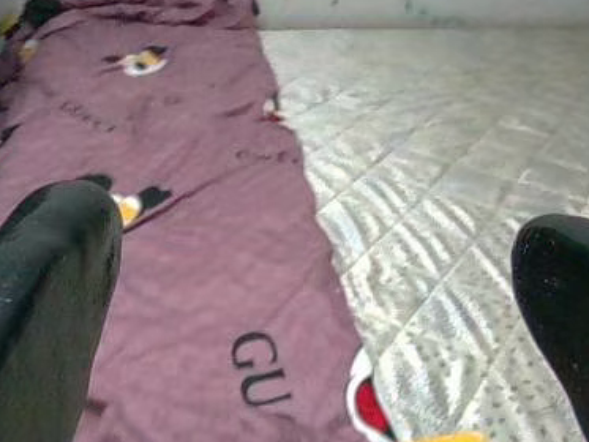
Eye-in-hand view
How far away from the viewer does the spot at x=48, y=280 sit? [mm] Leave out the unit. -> 72
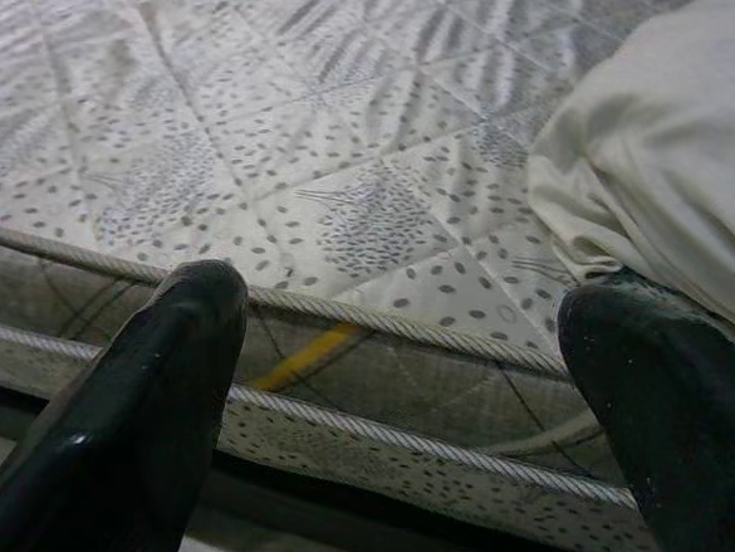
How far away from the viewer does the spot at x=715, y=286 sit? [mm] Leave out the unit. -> 254
